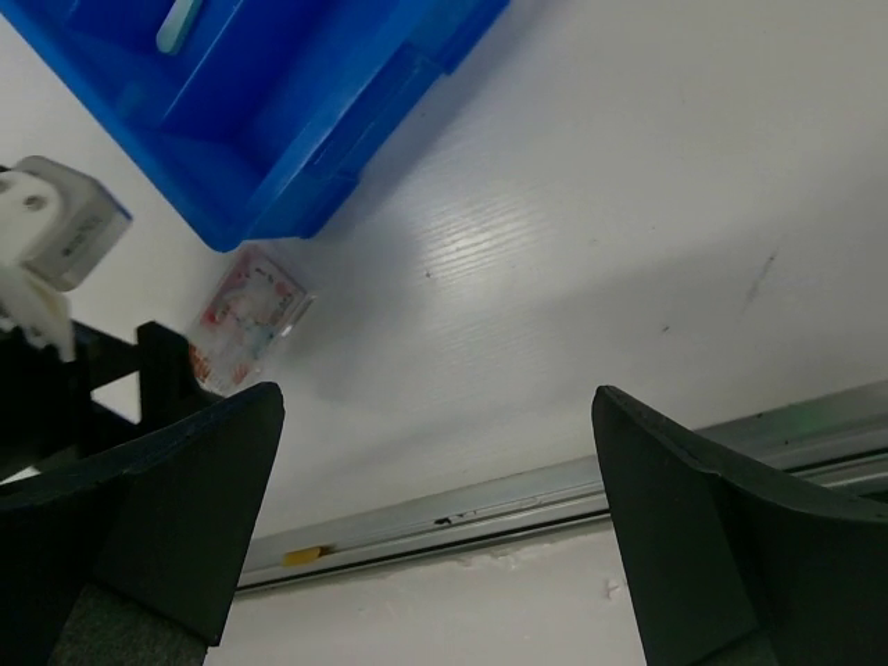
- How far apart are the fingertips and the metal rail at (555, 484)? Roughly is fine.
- The metal rail at (555, 484) lies roughly 8 inches from the fingertips.
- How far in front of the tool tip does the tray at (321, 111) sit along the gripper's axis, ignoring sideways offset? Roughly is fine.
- Measured along the approach axis, the fingertips are short of the tray at (321, 111) by 6 inches.
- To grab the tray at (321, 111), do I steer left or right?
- Measured against the claw, the tray at (321, 111) lies left.
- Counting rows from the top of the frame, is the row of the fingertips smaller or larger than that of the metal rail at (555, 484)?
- The row number is smaller for the fingertips.
